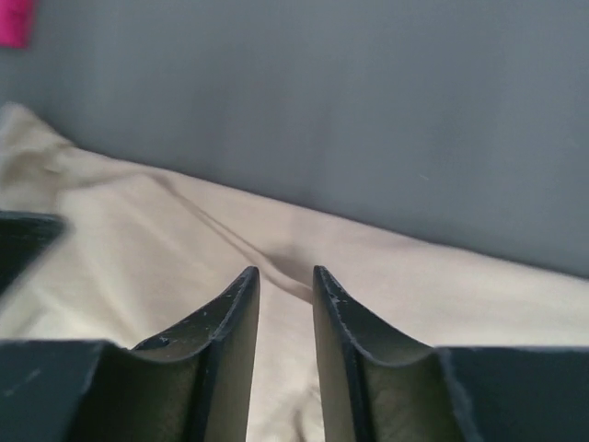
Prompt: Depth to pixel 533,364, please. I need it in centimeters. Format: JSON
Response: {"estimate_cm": 3.3}

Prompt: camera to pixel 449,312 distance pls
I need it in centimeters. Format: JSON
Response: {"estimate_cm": 19.4}

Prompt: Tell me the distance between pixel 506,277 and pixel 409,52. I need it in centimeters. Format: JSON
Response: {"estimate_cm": 13.1}

